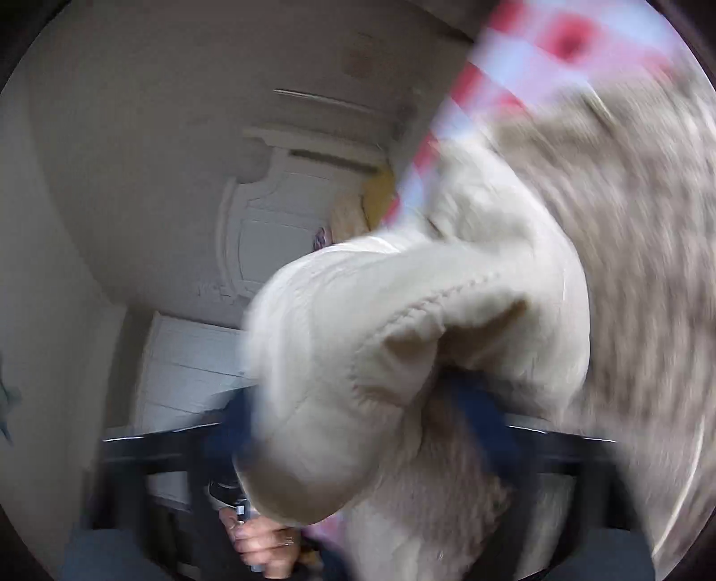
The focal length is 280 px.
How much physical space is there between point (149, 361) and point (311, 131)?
8.114 feet

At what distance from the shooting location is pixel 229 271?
65.23 inches

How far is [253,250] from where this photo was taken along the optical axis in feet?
4.93

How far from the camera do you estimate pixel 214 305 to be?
209.5 centimetres

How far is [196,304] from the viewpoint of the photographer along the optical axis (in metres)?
2.08

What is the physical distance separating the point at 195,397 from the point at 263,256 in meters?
1.53

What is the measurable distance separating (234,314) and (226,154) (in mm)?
1512

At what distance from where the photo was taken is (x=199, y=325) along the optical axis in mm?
2353

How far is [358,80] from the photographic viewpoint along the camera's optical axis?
0.78 meters

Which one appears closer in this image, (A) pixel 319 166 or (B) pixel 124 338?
(A) pixel 319 166

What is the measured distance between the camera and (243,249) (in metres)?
1.49

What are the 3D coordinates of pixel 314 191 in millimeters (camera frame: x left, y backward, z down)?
(198, -1183, -473)

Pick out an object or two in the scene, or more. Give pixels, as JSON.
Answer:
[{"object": "jacket", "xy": [403, 358]}]

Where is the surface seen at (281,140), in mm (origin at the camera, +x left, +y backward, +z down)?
(305, -948, -618)

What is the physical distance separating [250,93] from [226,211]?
633 mm

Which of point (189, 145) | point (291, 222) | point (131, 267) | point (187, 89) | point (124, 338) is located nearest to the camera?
point (187, 89)

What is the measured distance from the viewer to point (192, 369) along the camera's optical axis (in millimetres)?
2149

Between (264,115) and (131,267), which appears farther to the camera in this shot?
(131,267)
